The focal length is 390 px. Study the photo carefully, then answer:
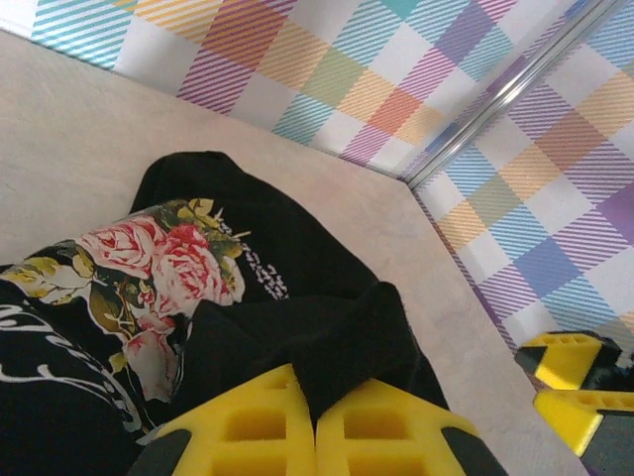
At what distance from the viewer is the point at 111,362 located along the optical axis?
0.201m

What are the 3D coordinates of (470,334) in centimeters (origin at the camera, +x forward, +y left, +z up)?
(64.4, -26.4, -15.8)

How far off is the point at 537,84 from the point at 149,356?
880 millimetres

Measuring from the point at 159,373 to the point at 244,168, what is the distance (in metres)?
0.358

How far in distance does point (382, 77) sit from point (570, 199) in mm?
422

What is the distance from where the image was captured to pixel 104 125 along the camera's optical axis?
0.423 meters

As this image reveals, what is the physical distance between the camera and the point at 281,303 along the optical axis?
355 millimetres

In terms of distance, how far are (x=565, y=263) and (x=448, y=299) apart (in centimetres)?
25.2

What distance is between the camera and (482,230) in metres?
0.843

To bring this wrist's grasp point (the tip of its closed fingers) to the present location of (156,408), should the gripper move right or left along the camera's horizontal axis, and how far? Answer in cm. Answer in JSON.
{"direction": "left", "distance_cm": 9.0}

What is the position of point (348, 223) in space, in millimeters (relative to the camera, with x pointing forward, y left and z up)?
(624, -59, 25)

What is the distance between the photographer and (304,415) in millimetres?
68

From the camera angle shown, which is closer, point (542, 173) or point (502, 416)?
point (502, 416)

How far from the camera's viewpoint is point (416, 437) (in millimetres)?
61

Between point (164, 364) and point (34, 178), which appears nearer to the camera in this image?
point (164, 364)

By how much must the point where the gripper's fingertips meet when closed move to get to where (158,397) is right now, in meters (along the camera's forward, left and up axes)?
(0.132, 0.090, -0.057)

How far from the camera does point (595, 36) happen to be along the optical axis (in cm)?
72.5

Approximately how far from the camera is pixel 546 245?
0.749m

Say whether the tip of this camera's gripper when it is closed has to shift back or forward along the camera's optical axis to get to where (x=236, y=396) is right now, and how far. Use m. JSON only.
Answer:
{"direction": "back", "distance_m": 0.019}

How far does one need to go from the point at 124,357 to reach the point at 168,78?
442mm

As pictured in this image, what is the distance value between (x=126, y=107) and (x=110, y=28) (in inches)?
3.72

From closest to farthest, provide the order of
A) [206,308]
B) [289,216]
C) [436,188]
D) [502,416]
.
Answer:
1. [206,308]
2. [289,216]
3. [502,416]
4. [436,188]

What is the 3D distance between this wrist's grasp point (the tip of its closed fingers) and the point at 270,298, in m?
0.281

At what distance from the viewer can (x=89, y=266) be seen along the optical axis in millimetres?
213

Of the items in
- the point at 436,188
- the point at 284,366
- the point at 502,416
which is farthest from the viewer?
the point at 436,188

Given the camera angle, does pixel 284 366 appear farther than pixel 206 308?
No

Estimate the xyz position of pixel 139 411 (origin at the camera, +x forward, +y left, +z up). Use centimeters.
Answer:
(20.6, 9.2, -9.2)
